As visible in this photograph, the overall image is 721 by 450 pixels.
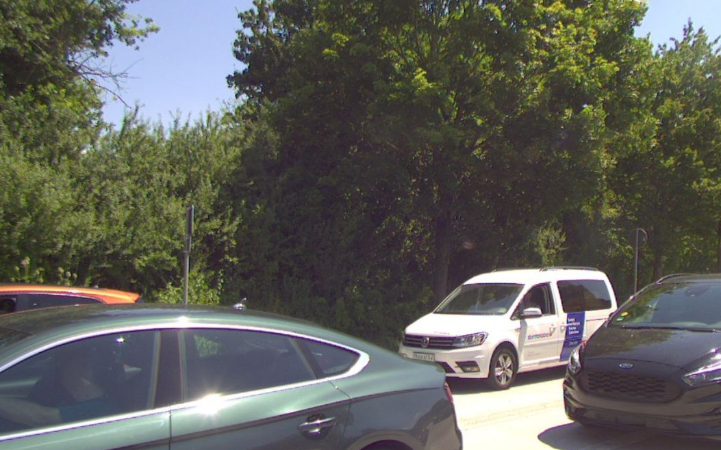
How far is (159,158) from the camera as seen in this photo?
14917mm

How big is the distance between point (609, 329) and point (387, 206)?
1445 centimetres

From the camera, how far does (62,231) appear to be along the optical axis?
12593 millimetres

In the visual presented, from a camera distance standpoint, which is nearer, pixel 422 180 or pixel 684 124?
pixel 422 180

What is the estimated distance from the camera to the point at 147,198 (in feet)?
43.6

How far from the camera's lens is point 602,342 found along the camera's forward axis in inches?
267

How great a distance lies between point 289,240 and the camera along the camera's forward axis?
54.0 ft

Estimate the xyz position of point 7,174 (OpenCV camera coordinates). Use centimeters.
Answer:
(-577, -79, 1122)

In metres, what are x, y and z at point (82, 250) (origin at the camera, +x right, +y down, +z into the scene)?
(-5.16, 0.46, 12.63)

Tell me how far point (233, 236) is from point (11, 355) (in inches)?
498

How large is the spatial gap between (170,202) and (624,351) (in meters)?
10.3

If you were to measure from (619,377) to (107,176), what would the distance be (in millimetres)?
10810

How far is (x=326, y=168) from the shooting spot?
1816 cm

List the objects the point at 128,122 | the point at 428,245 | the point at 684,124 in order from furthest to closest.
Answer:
the point at 684,124, the point at 428,245, the point at 128,122

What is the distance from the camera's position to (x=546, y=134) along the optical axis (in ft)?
50.5

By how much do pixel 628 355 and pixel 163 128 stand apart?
40.1 ft

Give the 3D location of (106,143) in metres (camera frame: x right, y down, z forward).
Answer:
(-5.29, -1.62, 14.35)

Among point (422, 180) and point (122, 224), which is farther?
point (422, 180)

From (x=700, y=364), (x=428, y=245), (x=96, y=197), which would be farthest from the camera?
(x=428, y=245)

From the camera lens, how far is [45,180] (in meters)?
12.0

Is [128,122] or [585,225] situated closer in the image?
[128,122]

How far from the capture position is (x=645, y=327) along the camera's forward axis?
6738 millimetres

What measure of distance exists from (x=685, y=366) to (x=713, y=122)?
22.3 meters
